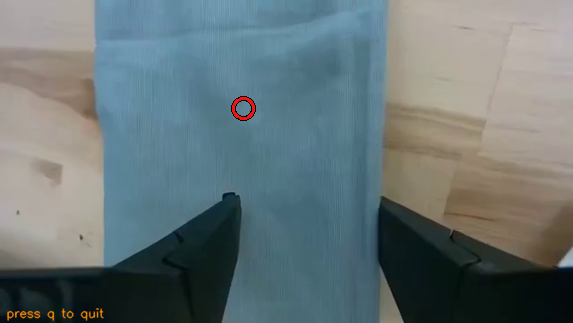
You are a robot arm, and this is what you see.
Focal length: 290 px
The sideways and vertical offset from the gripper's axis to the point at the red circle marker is 3 cm to the left and 3 cm up.
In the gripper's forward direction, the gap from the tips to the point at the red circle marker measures 2 cm.
